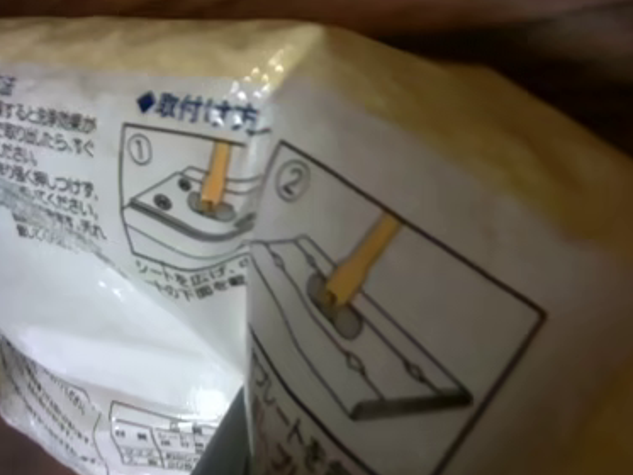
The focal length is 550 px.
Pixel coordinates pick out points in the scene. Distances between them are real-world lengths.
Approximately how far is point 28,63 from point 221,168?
1.85 inches

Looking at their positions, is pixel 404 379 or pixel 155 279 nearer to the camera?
pixel 404 379

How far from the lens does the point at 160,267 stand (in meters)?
0.105

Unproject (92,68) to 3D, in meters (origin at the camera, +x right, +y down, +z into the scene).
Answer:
(-0.041, -0.031, 0.099)

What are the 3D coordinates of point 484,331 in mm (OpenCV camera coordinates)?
(21, 12, 69)

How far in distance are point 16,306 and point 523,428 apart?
11.0 cm

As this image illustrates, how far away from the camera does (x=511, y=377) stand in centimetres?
6.8

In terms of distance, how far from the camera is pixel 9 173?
10.7cm

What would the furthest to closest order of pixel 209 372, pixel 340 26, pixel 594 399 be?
pixel 209 372 > pixel 340 26 > pixel 594 399

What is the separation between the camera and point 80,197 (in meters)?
0.103

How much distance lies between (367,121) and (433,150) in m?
0.011

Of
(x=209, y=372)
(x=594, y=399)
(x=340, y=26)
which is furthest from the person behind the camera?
(x=209, y=372)

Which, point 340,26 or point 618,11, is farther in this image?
point 340,26

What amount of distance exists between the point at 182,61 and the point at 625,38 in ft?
0.223

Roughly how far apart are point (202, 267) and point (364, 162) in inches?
1.52

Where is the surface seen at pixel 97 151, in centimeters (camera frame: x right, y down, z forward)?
(-4.0, -1.6, 9.8)

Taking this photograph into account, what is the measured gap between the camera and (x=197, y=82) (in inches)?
3.60

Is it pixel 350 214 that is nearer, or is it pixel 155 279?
pixel 350 214

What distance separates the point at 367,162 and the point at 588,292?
33mm

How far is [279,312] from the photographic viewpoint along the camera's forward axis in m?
0.081

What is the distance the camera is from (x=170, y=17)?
0.112 metres

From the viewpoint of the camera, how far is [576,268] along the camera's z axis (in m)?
0.069

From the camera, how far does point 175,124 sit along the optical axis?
93 mm
